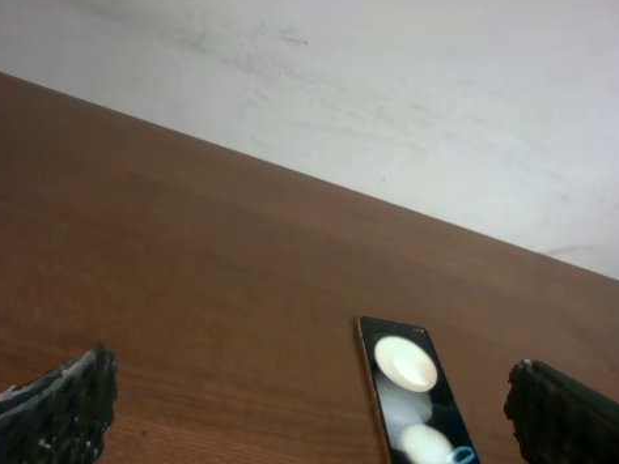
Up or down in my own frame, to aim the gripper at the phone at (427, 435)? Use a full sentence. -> In the end effector's frame, the vertical direction toward the phone at (427, 435) is down.
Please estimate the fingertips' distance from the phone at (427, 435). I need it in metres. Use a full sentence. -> The phone at (427, 435) lies roughly 0.247 m from the fingertips.
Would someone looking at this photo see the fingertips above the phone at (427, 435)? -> Yes.
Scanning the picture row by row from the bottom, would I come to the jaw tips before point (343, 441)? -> No.
